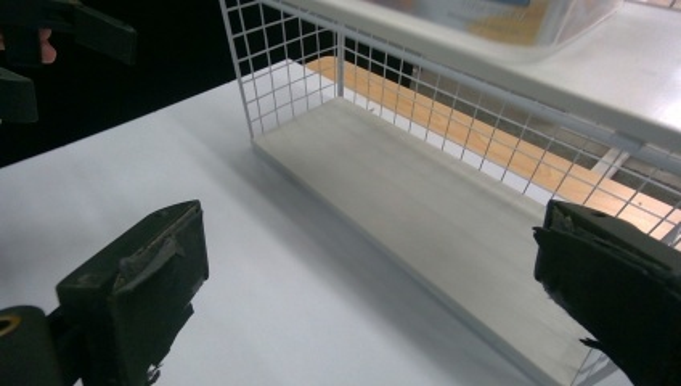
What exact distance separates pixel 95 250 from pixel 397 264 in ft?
0.95

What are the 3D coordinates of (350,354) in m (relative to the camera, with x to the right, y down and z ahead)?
(0.009, 0.123, 0.267)

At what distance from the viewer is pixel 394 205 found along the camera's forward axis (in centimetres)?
35.3

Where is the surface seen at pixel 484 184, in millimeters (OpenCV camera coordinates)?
(156, -11, 373)

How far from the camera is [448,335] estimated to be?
0.28m

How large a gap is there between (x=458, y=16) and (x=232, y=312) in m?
0.27

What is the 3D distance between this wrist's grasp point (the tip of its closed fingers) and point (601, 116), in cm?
11.0

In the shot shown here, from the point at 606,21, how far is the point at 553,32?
82mm

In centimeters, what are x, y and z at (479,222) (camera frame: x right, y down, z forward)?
(13.6, 2.8, 33.6)

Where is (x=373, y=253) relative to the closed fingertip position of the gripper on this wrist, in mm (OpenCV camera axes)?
(24, 48, 219)

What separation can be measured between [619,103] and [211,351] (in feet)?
0.97

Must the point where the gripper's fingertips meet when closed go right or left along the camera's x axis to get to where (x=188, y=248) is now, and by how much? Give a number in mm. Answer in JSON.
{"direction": "left", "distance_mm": 43}

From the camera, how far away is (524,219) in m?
0.34

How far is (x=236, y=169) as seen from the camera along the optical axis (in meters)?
0.42

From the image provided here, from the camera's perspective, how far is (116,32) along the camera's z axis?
0.766ft

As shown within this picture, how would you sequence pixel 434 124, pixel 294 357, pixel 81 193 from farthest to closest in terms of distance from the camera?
pixel 434 124 > pixel 81 193 > pixel 294 357

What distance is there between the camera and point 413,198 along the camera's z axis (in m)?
0.36

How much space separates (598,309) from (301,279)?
0.26 meters

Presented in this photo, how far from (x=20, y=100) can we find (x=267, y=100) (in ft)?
1.25

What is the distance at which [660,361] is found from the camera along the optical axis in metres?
0.06

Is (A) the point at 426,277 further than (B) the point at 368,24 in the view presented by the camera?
Yes

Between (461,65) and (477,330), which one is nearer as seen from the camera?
(461,65)

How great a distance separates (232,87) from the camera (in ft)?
1.81

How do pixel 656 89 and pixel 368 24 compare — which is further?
pixel 368 24

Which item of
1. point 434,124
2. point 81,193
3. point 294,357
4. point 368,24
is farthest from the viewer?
point 434,124

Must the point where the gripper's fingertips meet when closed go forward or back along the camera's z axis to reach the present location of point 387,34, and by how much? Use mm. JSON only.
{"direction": "forward", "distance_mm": 90}

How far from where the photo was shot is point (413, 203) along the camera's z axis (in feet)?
1.17
